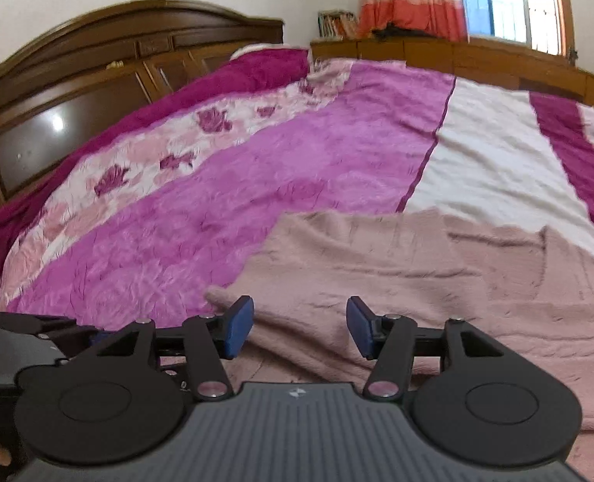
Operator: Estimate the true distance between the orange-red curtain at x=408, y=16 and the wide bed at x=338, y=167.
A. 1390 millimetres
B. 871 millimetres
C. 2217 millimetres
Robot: C
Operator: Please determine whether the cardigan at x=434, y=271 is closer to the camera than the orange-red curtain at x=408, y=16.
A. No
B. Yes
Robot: B
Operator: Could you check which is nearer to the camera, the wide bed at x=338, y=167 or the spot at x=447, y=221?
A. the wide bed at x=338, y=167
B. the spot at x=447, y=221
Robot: B
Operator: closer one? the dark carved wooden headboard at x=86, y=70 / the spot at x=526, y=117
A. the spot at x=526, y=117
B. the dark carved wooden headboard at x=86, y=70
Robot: A
